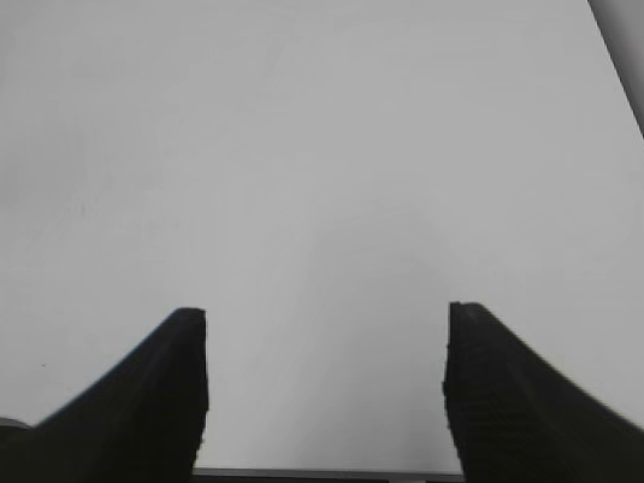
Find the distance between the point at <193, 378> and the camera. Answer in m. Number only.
0.106
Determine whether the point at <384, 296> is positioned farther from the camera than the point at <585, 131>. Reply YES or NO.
NO.
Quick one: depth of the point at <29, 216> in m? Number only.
0.423
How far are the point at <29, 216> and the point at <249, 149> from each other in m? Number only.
0.162
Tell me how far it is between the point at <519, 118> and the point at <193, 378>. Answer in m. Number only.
0.437
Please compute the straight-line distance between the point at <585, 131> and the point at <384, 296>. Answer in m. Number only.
0.229
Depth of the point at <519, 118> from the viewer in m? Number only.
0.481
